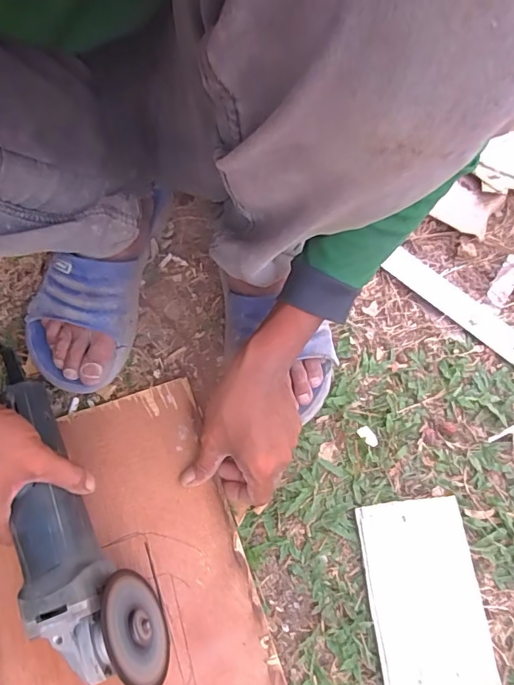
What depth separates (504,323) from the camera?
565 millimetres

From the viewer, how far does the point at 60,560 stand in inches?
14.13

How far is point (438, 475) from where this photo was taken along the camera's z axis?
0.479m

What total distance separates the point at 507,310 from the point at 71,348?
0.494 meters

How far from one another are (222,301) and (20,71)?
296 mm

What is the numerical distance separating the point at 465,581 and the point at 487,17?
0.437 meters

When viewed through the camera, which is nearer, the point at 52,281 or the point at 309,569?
the point at 309,569

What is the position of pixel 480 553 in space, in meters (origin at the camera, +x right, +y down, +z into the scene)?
(0.213, 0.205, 0.434)

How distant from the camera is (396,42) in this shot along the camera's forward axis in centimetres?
13.9

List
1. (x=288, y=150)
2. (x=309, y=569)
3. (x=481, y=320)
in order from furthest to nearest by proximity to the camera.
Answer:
(x=481, y=320) → (x=309, y=569) → (x=288, y=150)

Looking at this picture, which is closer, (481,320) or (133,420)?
(133,420)

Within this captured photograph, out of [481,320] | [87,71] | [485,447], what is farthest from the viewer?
[481,320]

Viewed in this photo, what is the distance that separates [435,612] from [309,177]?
392 millimetres

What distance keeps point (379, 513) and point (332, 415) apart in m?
0.113

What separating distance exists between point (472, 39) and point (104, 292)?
16.63 inches

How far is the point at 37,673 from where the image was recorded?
0.375m

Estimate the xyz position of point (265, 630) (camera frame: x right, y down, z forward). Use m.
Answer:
(0.008, 0.262, 0.393)

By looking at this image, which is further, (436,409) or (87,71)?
(436,409)

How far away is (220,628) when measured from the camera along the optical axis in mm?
394

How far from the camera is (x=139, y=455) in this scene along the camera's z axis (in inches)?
18.66

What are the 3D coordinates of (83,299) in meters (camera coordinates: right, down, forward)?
(-0.182, -0.038, 0.508)

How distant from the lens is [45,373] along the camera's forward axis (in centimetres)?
50.1

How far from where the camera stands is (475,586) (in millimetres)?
417
